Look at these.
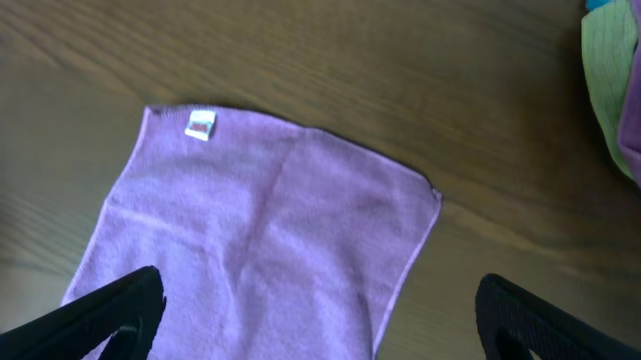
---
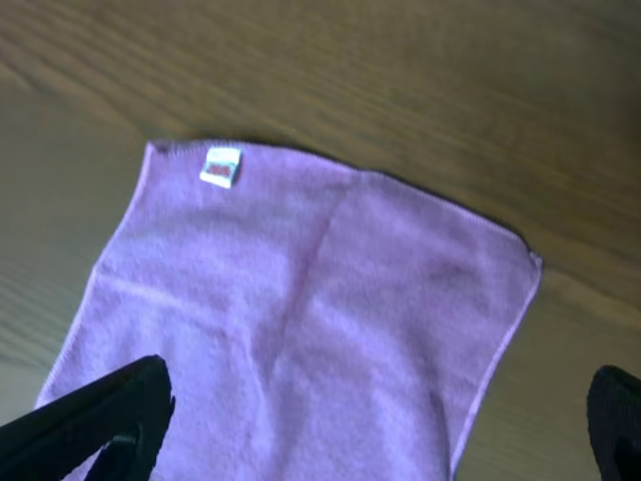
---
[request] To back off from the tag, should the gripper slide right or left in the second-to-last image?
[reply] right
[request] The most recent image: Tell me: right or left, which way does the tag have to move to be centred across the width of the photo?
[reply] right
